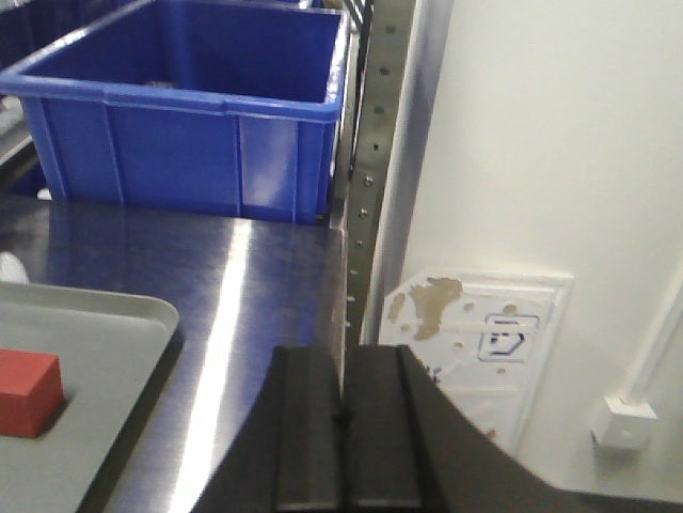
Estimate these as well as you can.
**Depth of the spot at pixel 601,475 from the viewer?**
Looking through the camera, the spot at pixel 601,475 is about 1097 mm away.

**Tell me the distance from the camera to the spot at pixel 630,83.**
From the look of it, the spot at pixel 630,83 is 714 mm from the camera.

**What's the camera depth reading for the spot at pixel 375,157?**
From where the picture was taken, the spot at pixel 375,157 is about 686 mm away.

**What is the depth value of the spot at pixel 273,267?**
From where the picture was taken, the spot at pixel 273,267 is about 506 mm away.

**dist the spot at pixel 375,157 to the spot at pixel 449,190?**
The vector from the spot at pixel 375,157 to the spot at pixel 449,190 has a length of 159 mm.

**What depth does the camera see the spot at pixel 449,190 at?**
Relative to the camera, the spot at pixel 449,190 sits at a depth of 789 mm.

**What's the distance to the spot at pixel 322,258 from the camera position?**
The estimated depth of the spot at pixel 322,258 from the camera is 528 mm.

**What's the 3D distance the spot at pixel 630,83 to the spot at pixel 322,258?**
The spot at pixel 322,258 lies at a distance from the spot at pixel 630,83 of about 499 mm.

